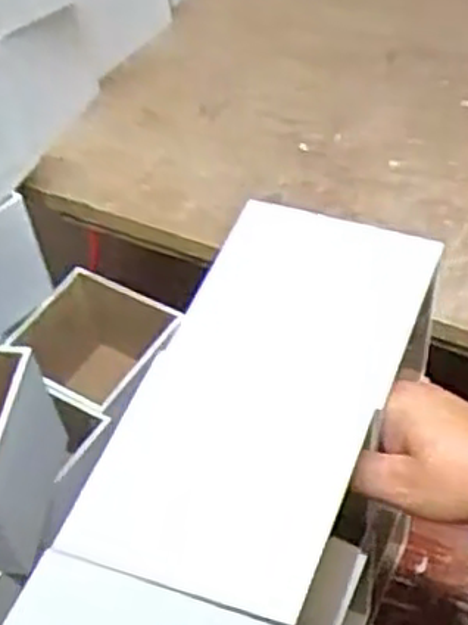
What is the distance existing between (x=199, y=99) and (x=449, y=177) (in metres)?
0.23

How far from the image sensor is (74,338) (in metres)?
0.87

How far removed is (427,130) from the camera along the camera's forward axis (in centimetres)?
75.6

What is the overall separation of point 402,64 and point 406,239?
1.260ft

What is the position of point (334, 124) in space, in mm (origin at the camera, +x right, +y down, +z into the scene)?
(83, -151, 768)

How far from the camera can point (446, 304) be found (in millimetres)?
646

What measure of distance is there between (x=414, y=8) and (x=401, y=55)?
0.207 ft

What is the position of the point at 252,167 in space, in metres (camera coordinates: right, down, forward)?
(0.015, -0.114, 0.751)

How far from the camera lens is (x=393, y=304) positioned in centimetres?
48.3

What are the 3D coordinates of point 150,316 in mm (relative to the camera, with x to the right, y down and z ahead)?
(-72, 4, 815)

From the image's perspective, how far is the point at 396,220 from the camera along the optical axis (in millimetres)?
707

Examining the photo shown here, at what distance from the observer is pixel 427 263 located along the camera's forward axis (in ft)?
1.57

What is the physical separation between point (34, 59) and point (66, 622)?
48.0 centimetres

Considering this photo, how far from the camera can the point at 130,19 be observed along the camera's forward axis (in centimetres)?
84.3

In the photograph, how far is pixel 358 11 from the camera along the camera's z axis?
882 millimetres

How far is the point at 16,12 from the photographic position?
0.71 metres

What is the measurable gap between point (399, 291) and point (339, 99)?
352mm
